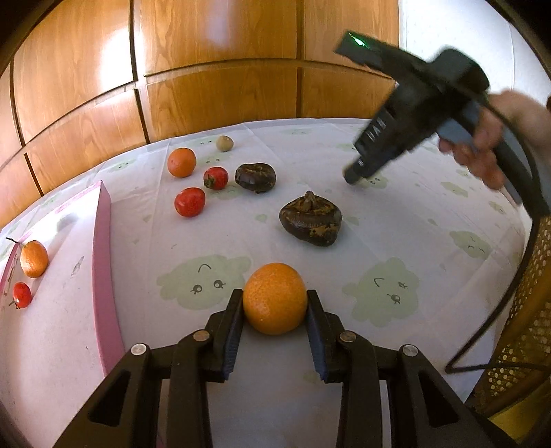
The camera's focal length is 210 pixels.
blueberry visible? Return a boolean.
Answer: False
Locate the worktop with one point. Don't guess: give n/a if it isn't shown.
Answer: (396, 241)
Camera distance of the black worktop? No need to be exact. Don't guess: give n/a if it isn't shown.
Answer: n/a
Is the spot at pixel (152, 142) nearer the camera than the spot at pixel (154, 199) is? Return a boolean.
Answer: False
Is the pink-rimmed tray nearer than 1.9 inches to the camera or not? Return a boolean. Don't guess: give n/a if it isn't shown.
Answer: False
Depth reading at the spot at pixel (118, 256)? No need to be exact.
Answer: 6 inches.
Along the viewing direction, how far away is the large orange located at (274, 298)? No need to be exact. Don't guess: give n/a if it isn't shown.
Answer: 4 inches.
